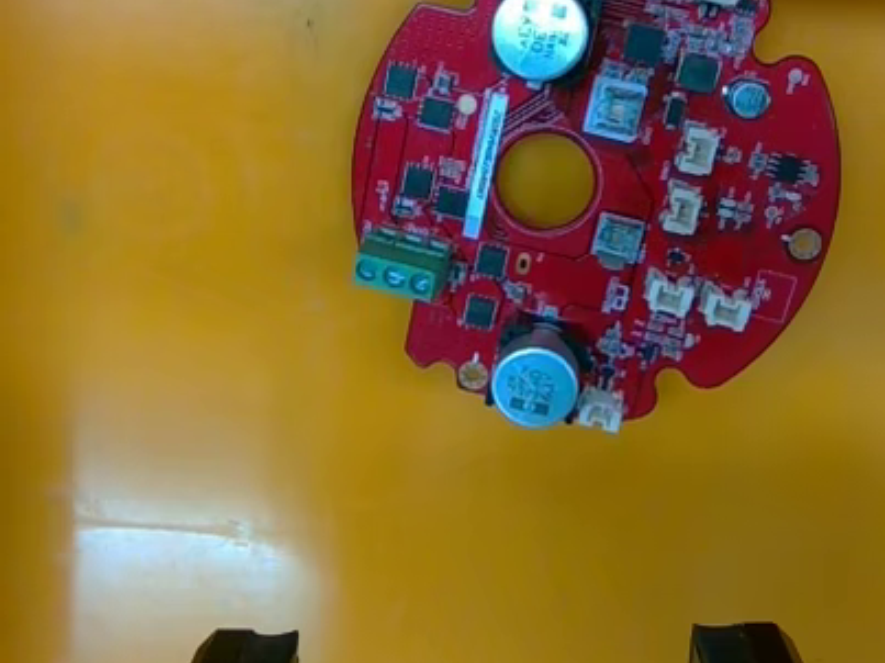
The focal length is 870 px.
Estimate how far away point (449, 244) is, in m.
0.166
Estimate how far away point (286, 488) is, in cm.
18.9
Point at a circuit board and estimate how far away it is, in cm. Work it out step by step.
Location: (594, 207)
Opposite edges: (357, 132), (829, 243)
Size in pixels = sqrt((829 - 357)^2 + (243 - 132)^2) = 485 px
Real size ≈ 9.1 cm
Depth = focal length * real size / size in pixels = 870 * 9.1 / 485 = 16.3 cm
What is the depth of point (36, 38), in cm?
15.8
